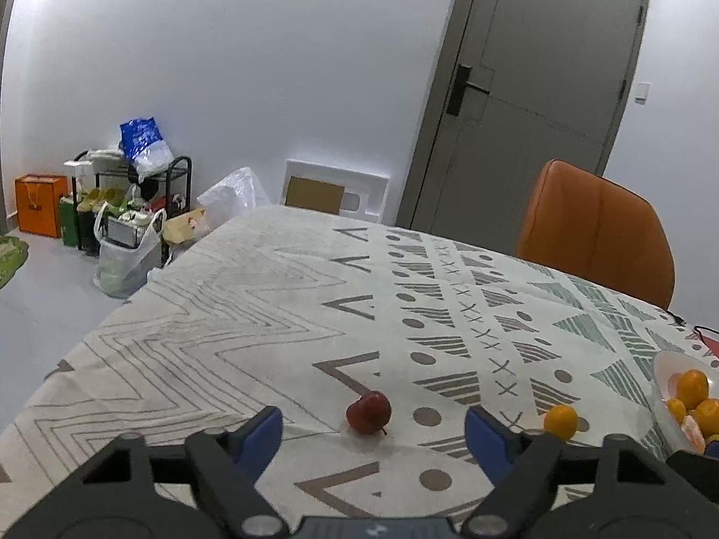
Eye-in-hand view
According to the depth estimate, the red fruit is 0.203 m from the camera.
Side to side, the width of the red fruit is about 0.024 m.
